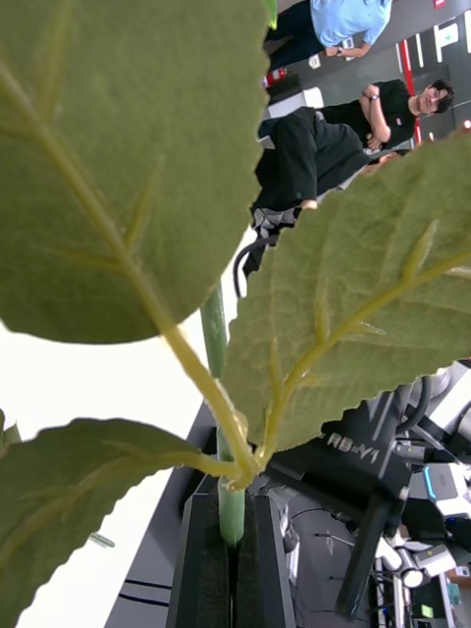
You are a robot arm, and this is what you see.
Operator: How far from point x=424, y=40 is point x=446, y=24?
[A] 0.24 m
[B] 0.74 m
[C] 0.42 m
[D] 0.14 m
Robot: [A]
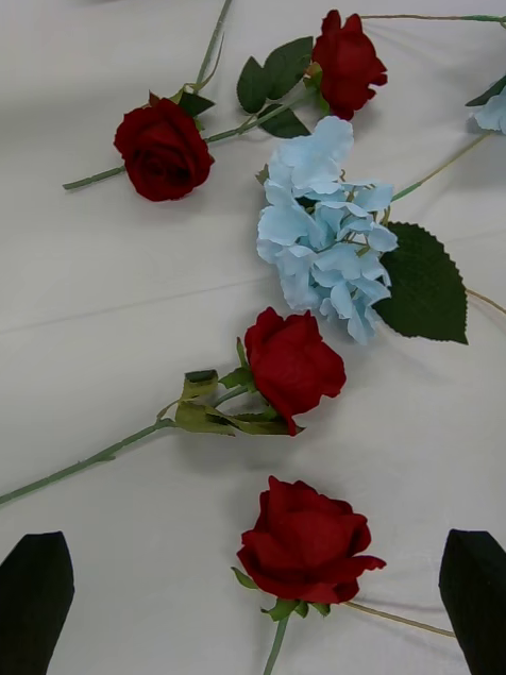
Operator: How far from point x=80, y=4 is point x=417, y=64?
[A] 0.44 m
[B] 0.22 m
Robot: [A]
